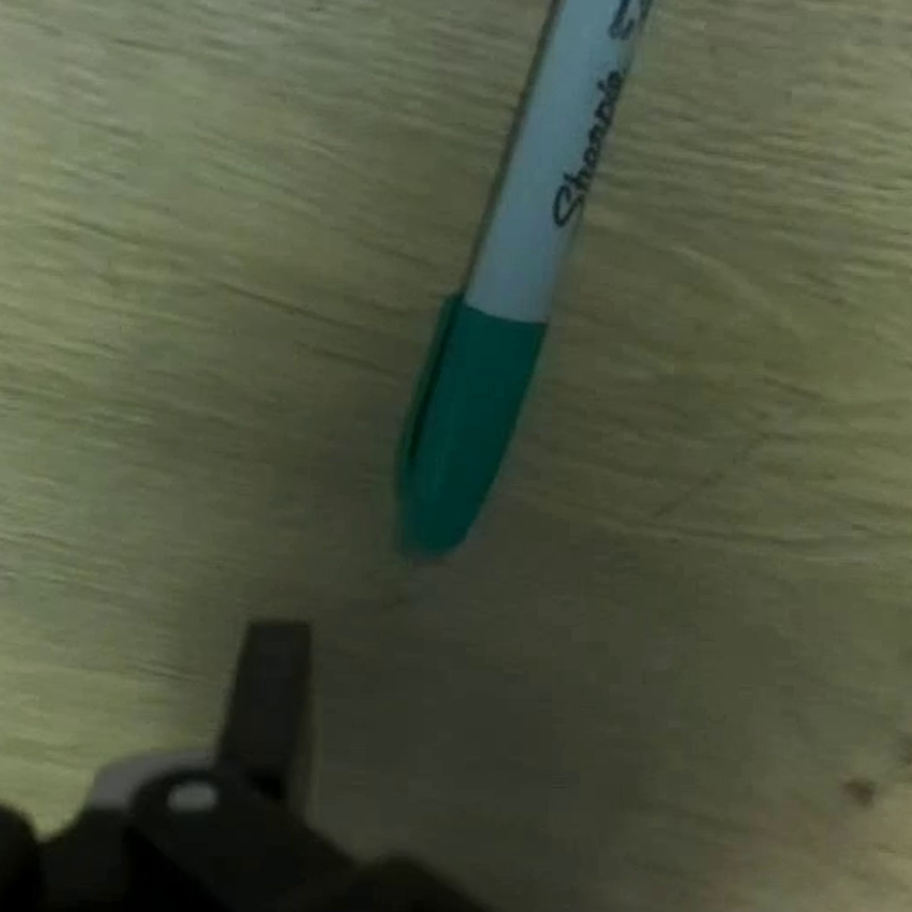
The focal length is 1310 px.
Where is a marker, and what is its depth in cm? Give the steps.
Position in the image: (515, 249)
Opposite edges: (482, 215), (570, 244)
Span in the image = √((570 − 482)² + (244 − 215)²) = 93 px
Actual span ≈ 1.8 cm
Distance from the camera = focal length × actual span ÷ span in the image = 1310 × 1.8 ÷ 93 = 25.4 cm
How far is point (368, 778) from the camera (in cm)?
32.5
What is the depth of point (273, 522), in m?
0.296
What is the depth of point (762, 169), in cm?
26.6
